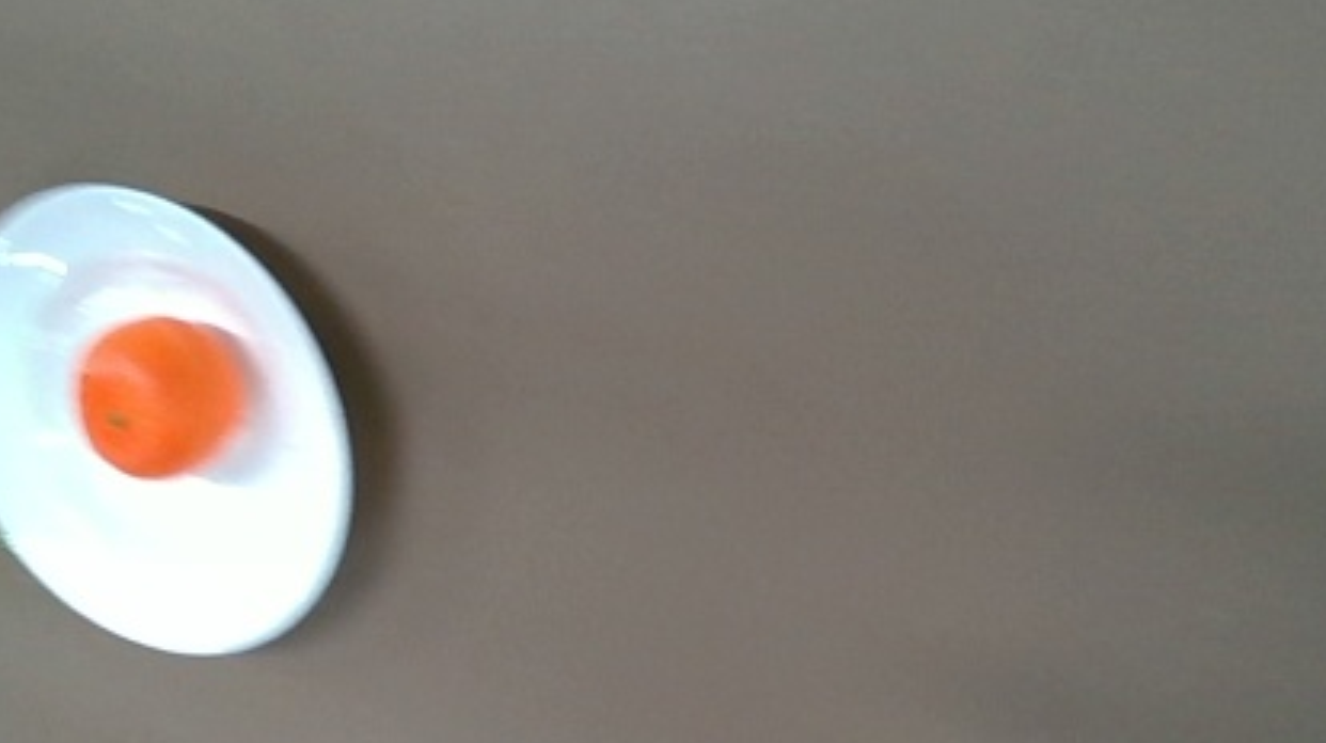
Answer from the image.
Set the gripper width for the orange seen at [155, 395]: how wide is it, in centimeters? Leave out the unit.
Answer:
8.0
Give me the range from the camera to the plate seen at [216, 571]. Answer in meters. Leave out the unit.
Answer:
0.612
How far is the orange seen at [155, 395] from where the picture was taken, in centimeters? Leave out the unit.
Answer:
53.3
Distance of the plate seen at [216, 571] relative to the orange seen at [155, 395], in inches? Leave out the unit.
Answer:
4.4
